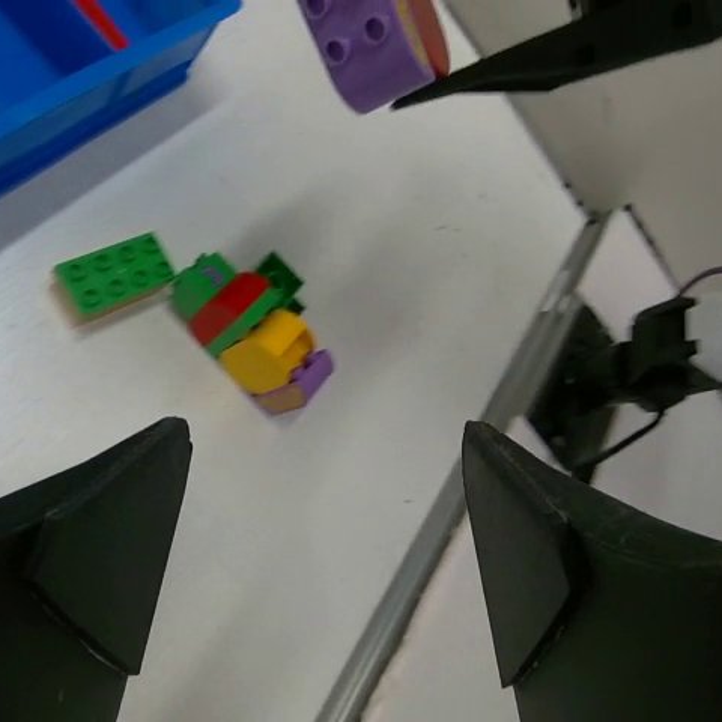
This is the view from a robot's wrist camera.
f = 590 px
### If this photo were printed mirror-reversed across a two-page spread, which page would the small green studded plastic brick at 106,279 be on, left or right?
right

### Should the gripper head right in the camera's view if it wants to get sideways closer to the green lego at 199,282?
no

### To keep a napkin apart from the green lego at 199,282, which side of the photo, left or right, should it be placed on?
right

